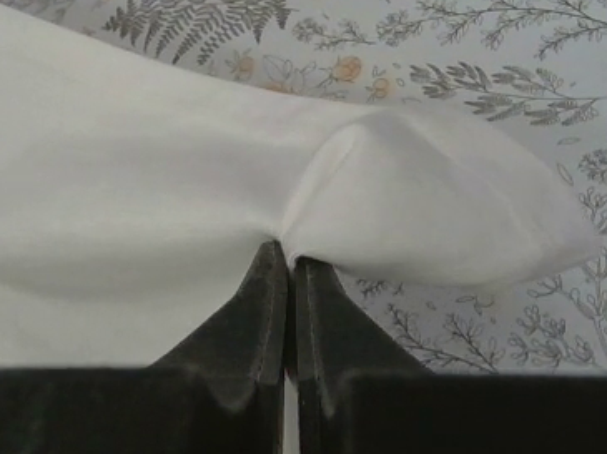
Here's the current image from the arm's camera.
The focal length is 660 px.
Query: Seen from the camera, which is farther off, pixel [484, 198] or pixel [489, 345]?
Options: pixel [489, 345] | pixel [484, 198]
Result: pixel [489, 345]
Query: From the viewpoint of this shot, is pixel [345, 345] under 20 centimetres away?
Options: No | Yes
Result: Yes
Query: please estimate depth for pixel [448, 248]
Options: 29.5 centimetres | 14.4 centimetres | 42.2 centimetres | 20.7 centimetres
Result: 14.4 centimetres
Query: Less than 10 centimetres between the lens and pixel [135, 222]?
Options: No | Yes
Result: No
